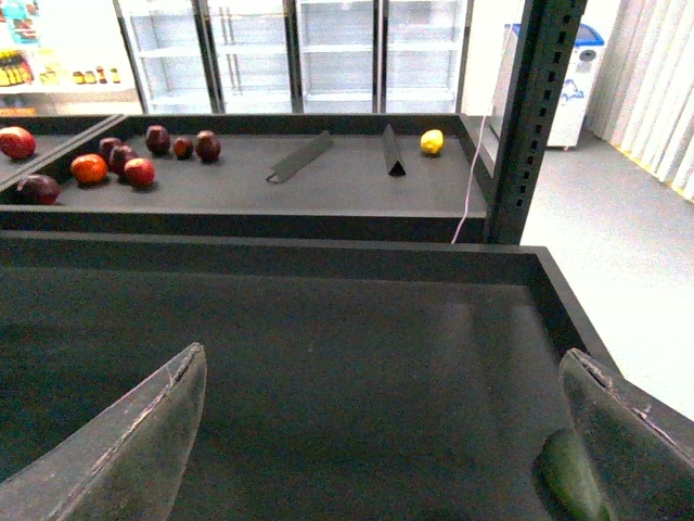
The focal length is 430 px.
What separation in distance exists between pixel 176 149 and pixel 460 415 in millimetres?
1134

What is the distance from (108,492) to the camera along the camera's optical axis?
66 millimetres

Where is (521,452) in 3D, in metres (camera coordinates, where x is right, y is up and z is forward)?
(0.204, -0.219, 0.503)

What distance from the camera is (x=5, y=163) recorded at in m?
1.298

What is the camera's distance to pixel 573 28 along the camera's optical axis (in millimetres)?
575

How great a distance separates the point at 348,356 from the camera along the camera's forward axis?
638 mm

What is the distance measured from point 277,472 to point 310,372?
15.3cm

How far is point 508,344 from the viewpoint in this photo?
0.652 meters

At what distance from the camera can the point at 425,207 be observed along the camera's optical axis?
3.259 feet

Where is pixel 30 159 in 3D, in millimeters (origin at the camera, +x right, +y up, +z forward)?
(-980, 330, 1325)

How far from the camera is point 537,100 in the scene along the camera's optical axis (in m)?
0.632

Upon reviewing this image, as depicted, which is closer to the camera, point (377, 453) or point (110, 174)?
point (377, 453)

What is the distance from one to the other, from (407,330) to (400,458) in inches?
8.73

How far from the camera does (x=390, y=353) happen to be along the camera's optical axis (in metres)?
0.641

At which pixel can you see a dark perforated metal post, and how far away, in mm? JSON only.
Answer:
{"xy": [538, 109], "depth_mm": 639}

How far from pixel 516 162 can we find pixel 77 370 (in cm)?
74.2

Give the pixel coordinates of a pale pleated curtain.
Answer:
[662,87]

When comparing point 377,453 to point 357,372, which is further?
point 357,372

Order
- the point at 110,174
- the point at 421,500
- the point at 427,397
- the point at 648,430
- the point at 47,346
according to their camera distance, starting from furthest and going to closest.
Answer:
the point at 110,174 → the point at 47,346 → the point at 427,397 → the point at 421,500 → the point at 648,430
